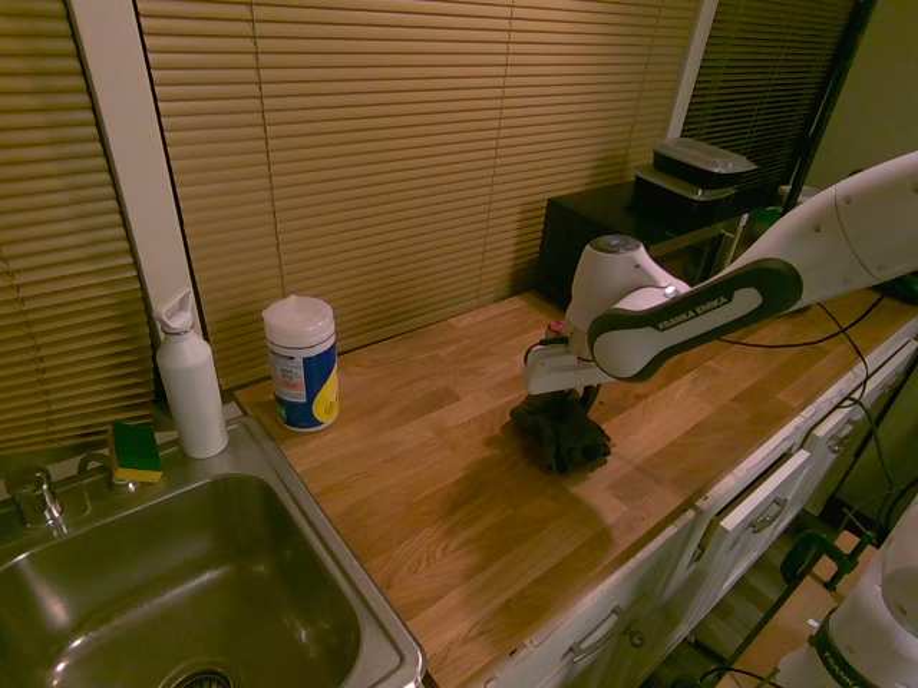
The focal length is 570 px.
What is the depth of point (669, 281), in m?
0.751
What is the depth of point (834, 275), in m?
0.560
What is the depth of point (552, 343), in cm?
85.6
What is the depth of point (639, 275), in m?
0.753
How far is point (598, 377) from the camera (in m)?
0.912
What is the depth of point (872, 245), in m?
0.531
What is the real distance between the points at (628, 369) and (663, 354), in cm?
4.6
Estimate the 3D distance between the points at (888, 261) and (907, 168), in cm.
8.3
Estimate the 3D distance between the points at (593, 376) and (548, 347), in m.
0.101
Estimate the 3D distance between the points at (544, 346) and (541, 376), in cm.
5.1
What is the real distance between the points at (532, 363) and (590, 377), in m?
0.107
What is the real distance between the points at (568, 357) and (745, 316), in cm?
30.3
